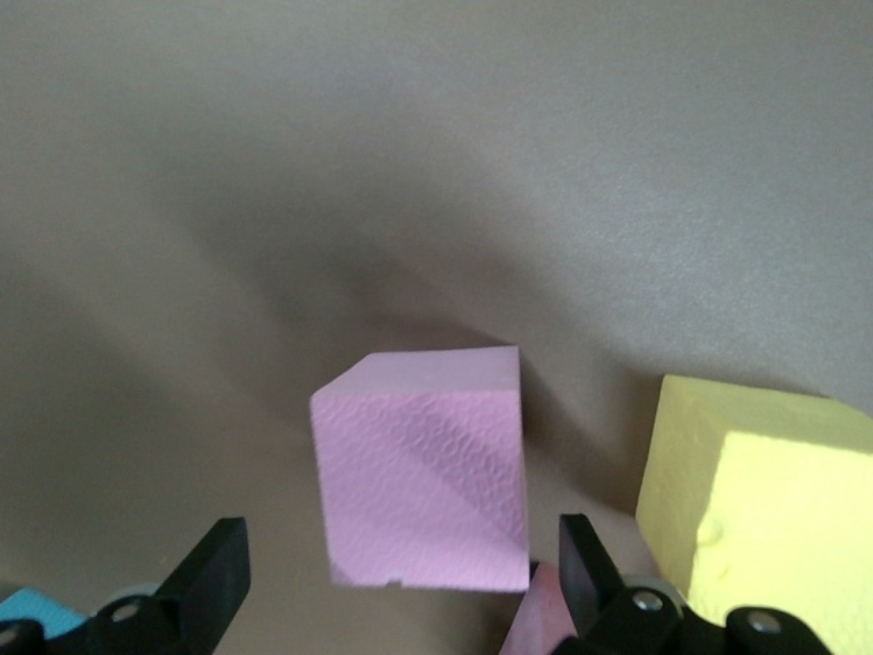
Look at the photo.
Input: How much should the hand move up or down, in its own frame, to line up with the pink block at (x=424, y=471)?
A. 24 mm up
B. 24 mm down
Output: A
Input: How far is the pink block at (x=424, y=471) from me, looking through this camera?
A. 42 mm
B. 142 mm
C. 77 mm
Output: B
